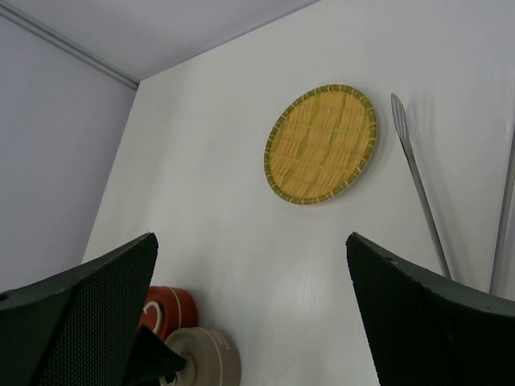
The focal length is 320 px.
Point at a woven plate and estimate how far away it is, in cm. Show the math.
Location: (320, 142)
Endpoints: (274, 190), (366, 98)
Span in the image = √((366 − 274)² + (190 − 98)²) = 130 px
Real span ≈ 17.4 cm
Depth = focal length × real span / span in the image = 320 × 17.4 / 130 = 42.8 cm
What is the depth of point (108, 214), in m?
0.881
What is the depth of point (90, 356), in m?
0.090
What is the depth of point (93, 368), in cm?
9.2
